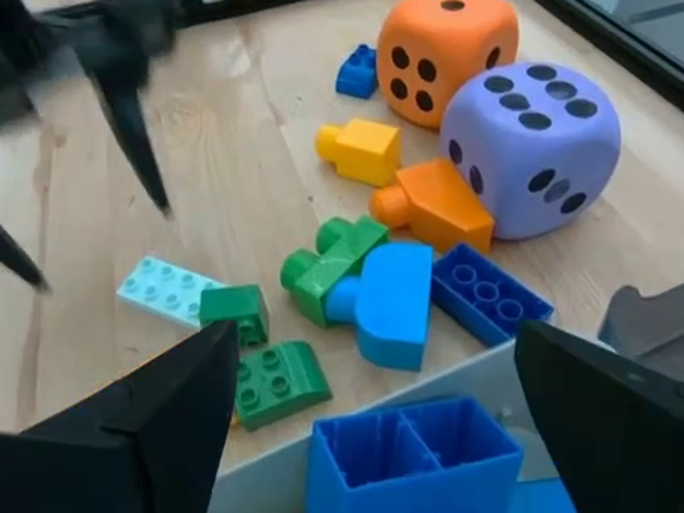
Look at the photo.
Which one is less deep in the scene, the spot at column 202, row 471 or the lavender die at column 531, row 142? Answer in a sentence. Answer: Between the spot at column 202, row 471 and the lavender die at column 531, row 142, the one more in the foreground is the spot at column 202, row 471.
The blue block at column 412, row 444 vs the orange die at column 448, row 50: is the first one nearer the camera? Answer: yep
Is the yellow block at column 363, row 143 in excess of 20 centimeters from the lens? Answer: yep
